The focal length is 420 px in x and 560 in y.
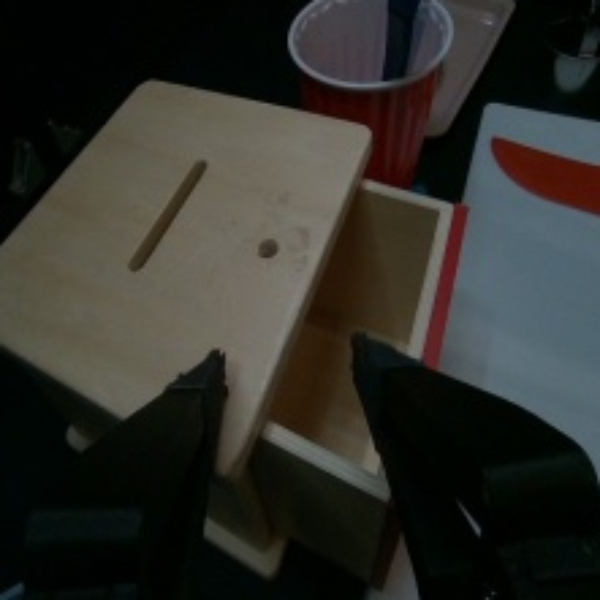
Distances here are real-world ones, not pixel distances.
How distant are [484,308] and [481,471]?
196 millimetres

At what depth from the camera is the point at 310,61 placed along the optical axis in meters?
0.257

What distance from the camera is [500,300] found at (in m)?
0.255

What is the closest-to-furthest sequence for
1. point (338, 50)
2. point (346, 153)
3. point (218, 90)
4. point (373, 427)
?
1. point (373, 427)
2. point (346, 153)
3. point (338, 50)
4. point (218, 90)

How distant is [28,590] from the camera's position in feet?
0.220

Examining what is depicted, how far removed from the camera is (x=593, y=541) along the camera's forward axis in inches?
2.86

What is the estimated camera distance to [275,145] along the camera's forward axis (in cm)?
19.3

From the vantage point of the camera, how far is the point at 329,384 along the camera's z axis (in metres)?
0.232

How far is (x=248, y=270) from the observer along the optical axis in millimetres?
160

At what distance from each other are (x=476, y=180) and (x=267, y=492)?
229mm

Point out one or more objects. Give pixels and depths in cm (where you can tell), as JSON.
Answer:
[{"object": "red cup", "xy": [370, 74]}, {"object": "wooden box", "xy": [194, 223], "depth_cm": 17.4}, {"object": "blue knife", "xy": [411, 1], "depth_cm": 16.0}]

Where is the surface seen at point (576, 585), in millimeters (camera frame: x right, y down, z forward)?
(44, 34, 68)

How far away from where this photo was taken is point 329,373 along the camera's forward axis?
0.770ft

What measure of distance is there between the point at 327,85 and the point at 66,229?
13.5 centimetres

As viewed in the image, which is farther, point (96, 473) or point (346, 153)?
point (346, 153)

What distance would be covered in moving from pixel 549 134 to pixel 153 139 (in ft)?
0.938

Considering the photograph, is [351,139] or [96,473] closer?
[96,473]

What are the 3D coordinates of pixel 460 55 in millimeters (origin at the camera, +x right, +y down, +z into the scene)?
(143, -164, 379)
